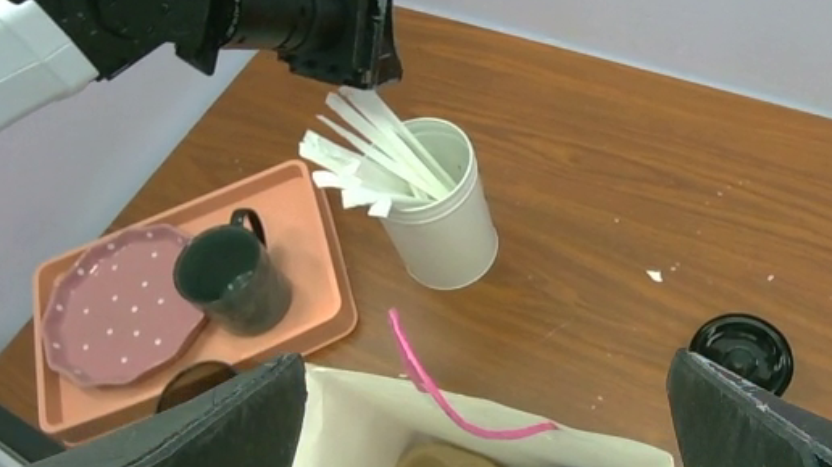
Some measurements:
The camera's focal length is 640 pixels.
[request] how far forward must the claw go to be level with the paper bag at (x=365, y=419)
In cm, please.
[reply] About 13.7 cm
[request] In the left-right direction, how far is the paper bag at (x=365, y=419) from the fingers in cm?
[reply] Left by 9.0 cm
